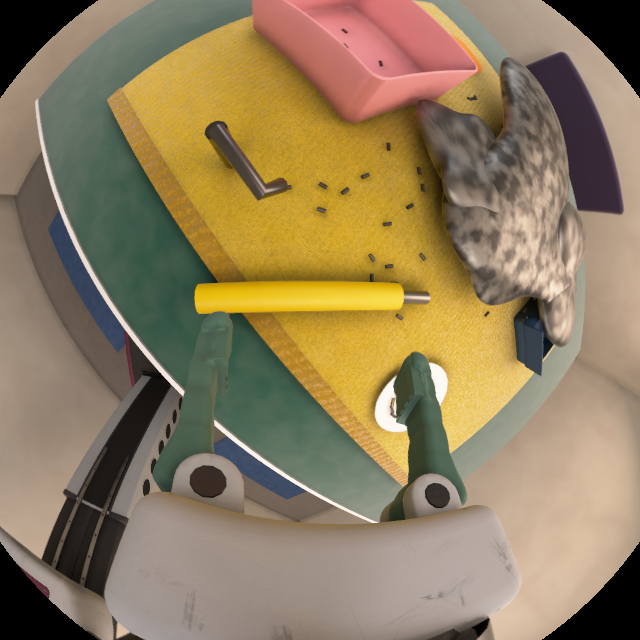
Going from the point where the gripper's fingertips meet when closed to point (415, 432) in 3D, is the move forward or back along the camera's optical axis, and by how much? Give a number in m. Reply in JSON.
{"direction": "back", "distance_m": 0.043}

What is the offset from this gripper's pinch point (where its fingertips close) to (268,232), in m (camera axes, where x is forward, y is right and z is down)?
(0.130, -0.061, -0.125)

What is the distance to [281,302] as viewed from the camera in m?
0.256

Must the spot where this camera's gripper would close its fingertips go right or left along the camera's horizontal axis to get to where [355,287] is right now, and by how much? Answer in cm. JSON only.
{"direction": "right", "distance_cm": 4.2}

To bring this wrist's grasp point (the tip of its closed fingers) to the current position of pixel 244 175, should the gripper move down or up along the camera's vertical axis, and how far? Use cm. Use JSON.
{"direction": "up", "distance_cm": 13.9}

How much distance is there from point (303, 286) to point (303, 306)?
2.3 centimetres

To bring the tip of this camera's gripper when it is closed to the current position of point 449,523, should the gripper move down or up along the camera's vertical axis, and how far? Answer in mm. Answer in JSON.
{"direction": "down", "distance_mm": 26}

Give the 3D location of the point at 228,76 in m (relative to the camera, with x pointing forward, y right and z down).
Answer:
(0.179, -0.127, -0.337)

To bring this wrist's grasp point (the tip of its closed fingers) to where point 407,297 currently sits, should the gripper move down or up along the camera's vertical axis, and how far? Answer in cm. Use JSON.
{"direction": "up", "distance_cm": 4.9}

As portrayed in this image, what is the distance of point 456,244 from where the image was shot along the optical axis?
25.2cm

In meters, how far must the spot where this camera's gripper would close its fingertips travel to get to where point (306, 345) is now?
0.185

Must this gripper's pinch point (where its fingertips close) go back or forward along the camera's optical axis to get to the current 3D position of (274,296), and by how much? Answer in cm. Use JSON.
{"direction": "forward", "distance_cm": 11.9}

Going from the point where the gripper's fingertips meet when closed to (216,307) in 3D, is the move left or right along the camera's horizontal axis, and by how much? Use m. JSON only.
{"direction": "left", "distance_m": 0.115}

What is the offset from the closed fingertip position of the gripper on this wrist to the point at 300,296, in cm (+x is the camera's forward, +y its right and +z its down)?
(12.4, -2.1, -4.6)

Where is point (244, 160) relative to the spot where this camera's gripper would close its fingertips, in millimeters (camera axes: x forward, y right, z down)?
(21, -62, -151)

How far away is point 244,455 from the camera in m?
1.291

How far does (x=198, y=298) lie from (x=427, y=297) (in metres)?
0.291

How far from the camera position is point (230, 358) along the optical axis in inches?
12.46

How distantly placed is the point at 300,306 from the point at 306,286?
24 mm

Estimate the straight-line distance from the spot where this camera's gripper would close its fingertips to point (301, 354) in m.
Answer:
0.188
